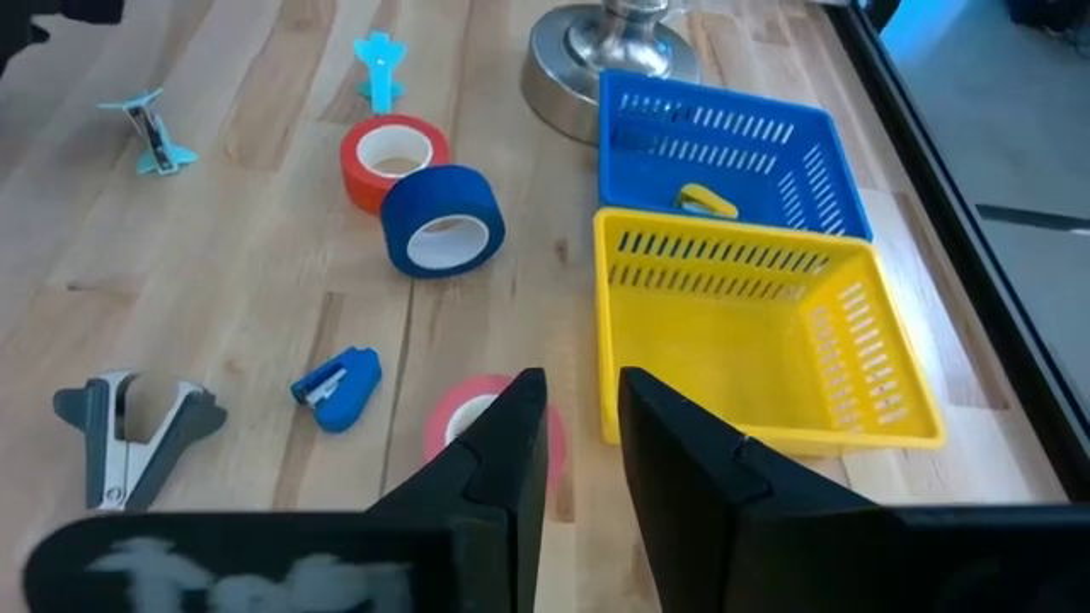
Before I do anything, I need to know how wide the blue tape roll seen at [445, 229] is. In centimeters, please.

5.6

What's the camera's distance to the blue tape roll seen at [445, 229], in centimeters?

28.8

